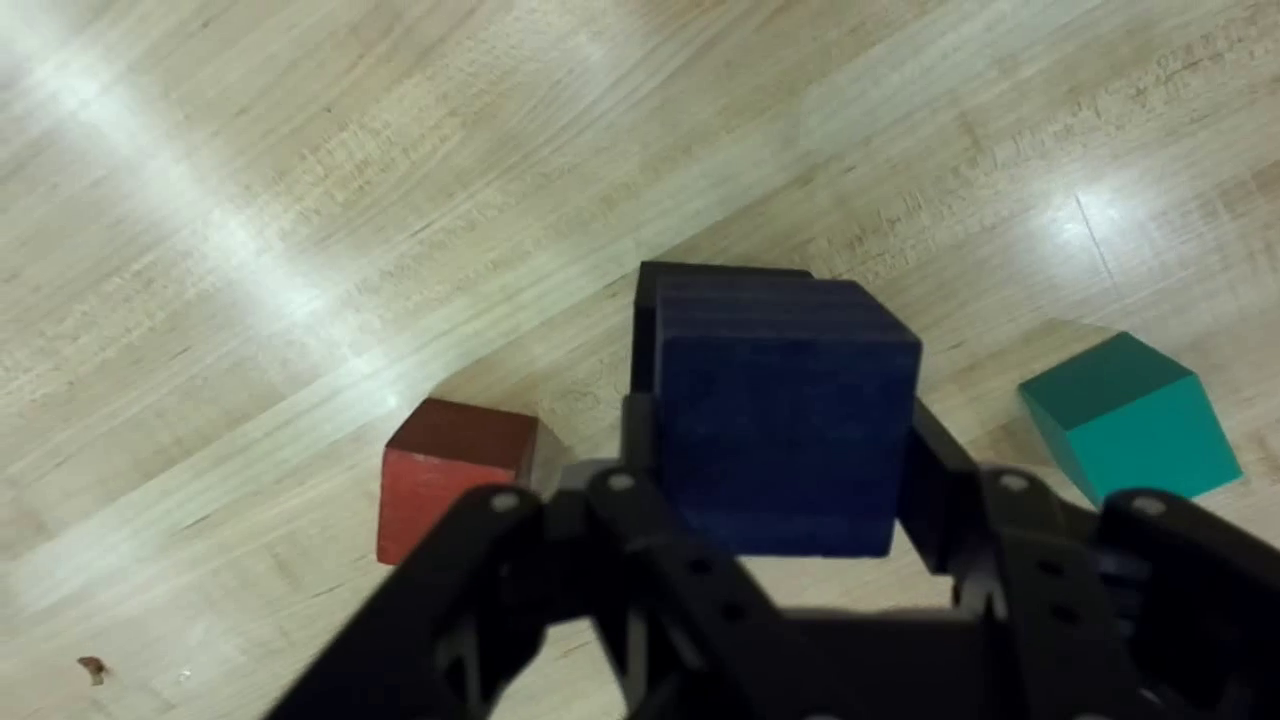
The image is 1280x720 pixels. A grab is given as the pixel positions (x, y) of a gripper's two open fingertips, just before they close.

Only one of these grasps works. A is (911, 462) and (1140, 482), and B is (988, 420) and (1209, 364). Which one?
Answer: B

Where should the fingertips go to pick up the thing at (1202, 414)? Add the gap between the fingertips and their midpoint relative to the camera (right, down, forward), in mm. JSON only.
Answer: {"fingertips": [[1001, 408], [1223, 416]], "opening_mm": 82, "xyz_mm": [179, 20, 279]}

